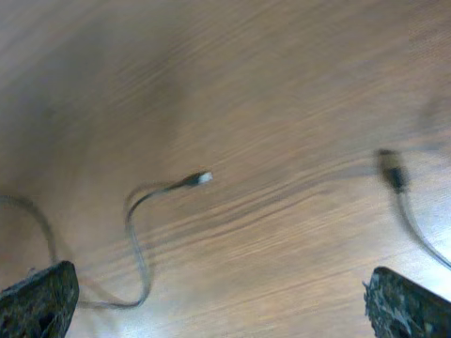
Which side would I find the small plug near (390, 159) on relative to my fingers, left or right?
Easy: right.
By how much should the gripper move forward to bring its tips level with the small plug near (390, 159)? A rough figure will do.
About 7 in, forward only.
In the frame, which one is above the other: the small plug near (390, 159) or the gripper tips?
In the frame, the small plug near (390, 159) is above the gripper tips.
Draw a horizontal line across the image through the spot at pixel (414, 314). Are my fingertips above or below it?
In the image, the fingertips are above the spot at pixel (414, 314).
